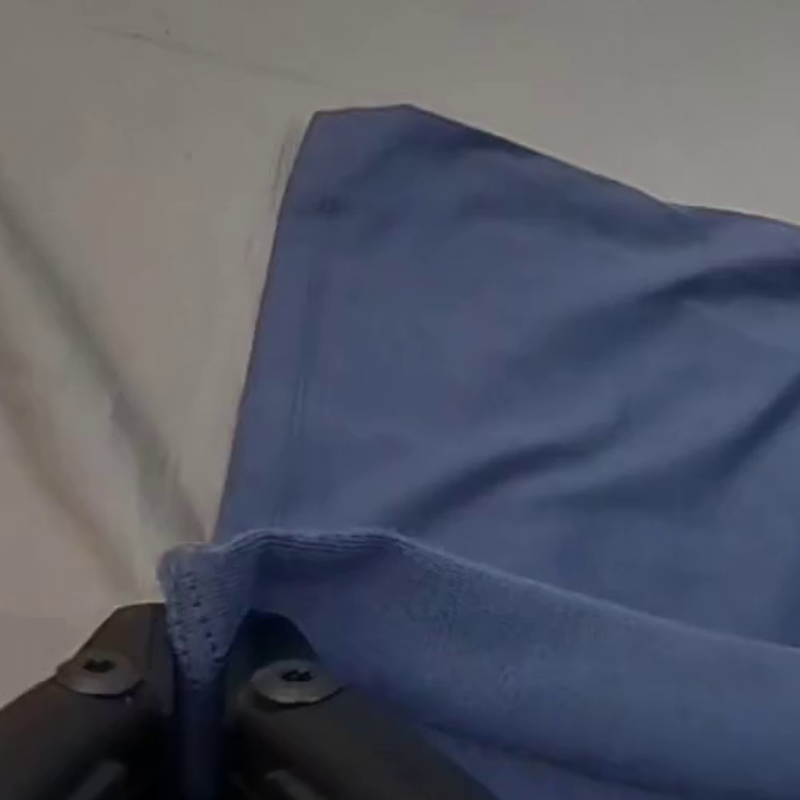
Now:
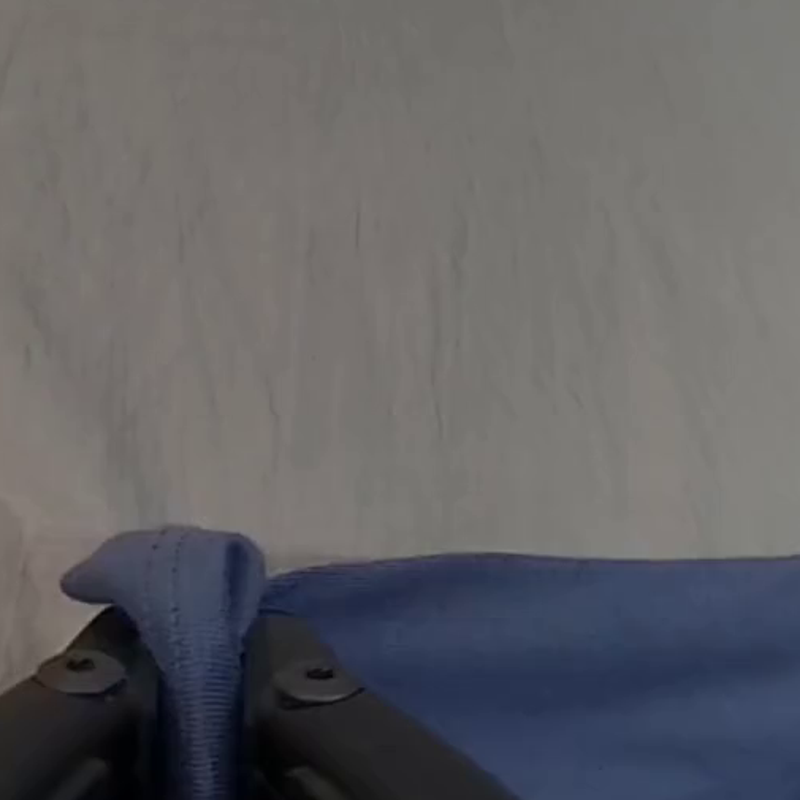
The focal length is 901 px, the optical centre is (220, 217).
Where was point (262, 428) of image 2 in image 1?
[462, 414]
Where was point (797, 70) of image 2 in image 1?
out of view
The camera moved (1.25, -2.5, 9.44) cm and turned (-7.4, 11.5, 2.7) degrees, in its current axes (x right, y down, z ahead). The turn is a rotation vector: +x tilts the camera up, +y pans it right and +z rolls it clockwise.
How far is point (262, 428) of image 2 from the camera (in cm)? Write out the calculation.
Same point in image 1: (462, 414)
Lens distortion: too large to triangulate
Depth by eye: about 20.5 cm
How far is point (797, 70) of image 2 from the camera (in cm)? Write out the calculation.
Same point in image 1: out of view, so can't triangulate
Depth by eye: about 38.4 cm
